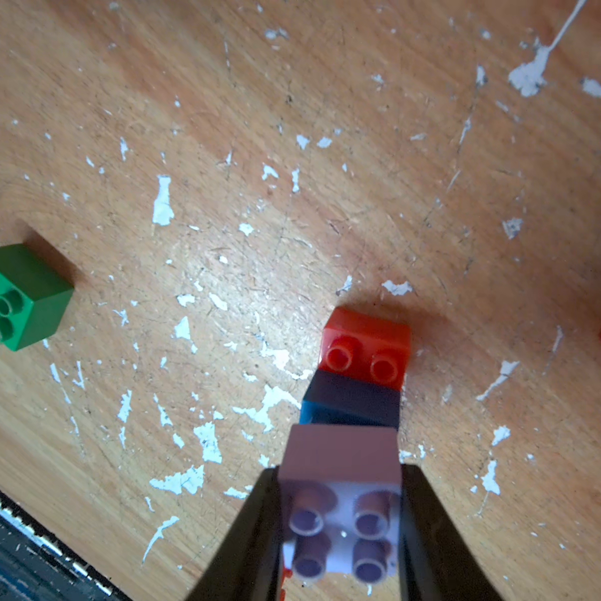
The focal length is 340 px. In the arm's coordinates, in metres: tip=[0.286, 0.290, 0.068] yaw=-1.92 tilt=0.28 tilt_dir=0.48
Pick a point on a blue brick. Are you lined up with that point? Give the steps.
Blue brick: at (349, 403)
Where the gripper would land: (343, 485)
Gap right in the picture ≈ -0.003 m
Gap up in the picture ≈ 0.011 m
Picture right, in the arm's axes = (cos(yaw), sin(yaw)) = (cos(-1.92), sin(-1.92)) = (-0.342, -0.940)
Picture up, in the arm's axes = (-sin(yaw), cos(yaw)) = (0.940, -0.342)
Move = gap right × picture right + gap up × picture up = -0.003 × (-0.342, -0.940) + 0.011 × (0.940, -0.342) = (0.011, -0.001) m
Goal = tip + move = (0.286, 0.290) + (0.011, -0.001) = (0.297, 0.289) m
Length of the move = √(0.011² + (-0.001)²) = 0.011 m
Lined up (within 0.02 m)? 0.011 < 0.02, so yes
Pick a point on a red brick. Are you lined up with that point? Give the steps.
Red brick: at (365, 346)
Where the gripper would land: (343, 485)
Gap right in the picture ≈ 0.001 m
Gap up in the picture ≈ 0.025 m
Picture right, in the arm's axes = (cos(yaw), sin(yaw)) = (cos(-1.92), sin(-1.92)) = (-0.342, -0.940)
Picture up, in the arm's axes = (-sin(yaw), cos(yaw)) = (0.940, -0.342)
Move = gap right × picture right + gap up × picture up = 0.001 × (-0.342, -0.940) + 0.025 × (0.940, -0.342) = (0.023, -0.009) m
Goal = tip + move = (0.286, 0.290) + (0.023, -0.009) = (0.309, 0.281) m
Length of the move = √(0.023² + (-0.009)²) = 0.025 m
Lined up (within 0.02 m)? 0.025 ≥ 0.02, so no
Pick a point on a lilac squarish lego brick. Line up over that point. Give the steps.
Lilac squarish lego brick: at (341, 520)
Where the gripper would land: (343, 485)
Gap right in the picture ≈ 0.001 m
Gap up in the picture ≈ -0.004 m
Picture right, in the arm's axes = (cos(yaw), sin(yaw)) = (cos(-1.92), sin(-1.92)) = (-0.342, -0.940)
Picture up, in the arm's axes = (-sin(yaw), cos(yaw)) = (0.940, -0.342)
Move = gap right × picture right + gap up × picture up = 0.001 × (-0.342, -0.940) + (-0.004) × (0.940, -0.342) = (-0.004, 0.000) m
Goal = tip + move = (0.286, 0.290) + (-0.004, 0.000) = (0.282, 0.290) m
Length of the move = √((-0.004)² + 0.000²) = 0.004 m
Lined up before moving (within 0.02 m)? 0.004 < 0.02, so yes
